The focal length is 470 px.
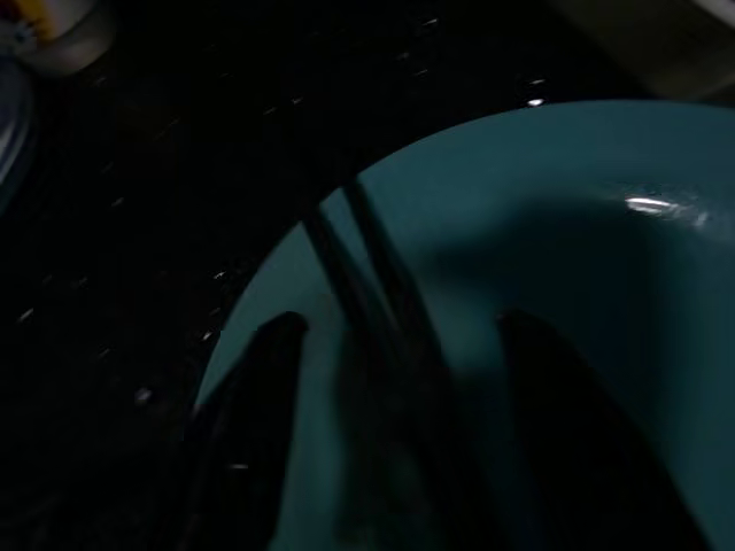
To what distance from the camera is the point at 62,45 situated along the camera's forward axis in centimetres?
28.9

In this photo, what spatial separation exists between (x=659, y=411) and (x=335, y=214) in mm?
115

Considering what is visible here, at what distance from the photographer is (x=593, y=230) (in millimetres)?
145

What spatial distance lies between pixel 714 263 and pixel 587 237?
3.4 cm

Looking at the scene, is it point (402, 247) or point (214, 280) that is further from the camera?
point (214, 280)

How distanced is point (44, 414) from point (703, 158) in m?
0.252

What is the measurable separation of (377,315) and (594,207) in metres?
0.077

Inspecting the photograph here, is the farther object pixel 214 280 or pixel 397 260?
pixel 214 280

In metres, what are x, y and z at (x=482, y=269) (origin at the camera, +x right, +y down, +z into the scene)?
(0.038, -0.001, 0.153)

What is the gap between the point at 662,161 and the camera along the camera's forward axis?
13.9 cm

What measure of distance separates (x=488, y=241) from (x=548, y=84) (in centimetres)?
8.6

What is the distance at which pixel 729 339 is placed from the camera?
0.395 feet

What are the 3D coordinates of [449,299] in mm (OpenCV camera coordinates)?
(27, 9, 152)

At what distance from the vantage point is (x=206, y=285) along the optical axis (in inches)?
7.72

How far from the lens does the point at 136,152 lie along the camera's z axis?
0.258 m

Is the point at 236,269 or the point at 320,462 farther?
the point at 236,269

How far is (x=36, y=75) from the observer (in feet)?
0.994

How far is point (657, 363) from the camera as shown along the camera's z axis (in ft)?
0.411

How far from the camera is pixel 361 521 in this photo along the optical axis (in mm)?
127

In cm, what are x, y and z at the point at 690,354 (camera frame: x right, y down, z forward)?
(8.6, 2.2, 12.3)
